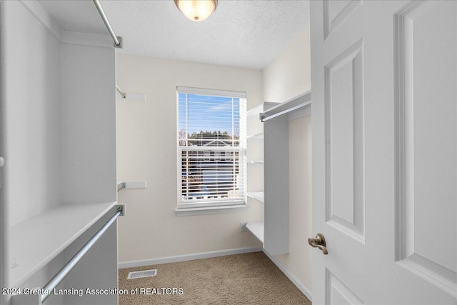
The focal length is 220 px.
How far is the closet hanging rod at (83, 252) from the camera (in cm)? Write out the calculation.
Endpoints: (121, 207), (40, 298)
True size ≈ 42.8 cm
Size in the image = sqrt((121 - 40)^2 + (298 - 207)^2) = 122 px
Distance = focal length * true size / size in the image = 220 * 42.8 / 122 = 77.2 cm
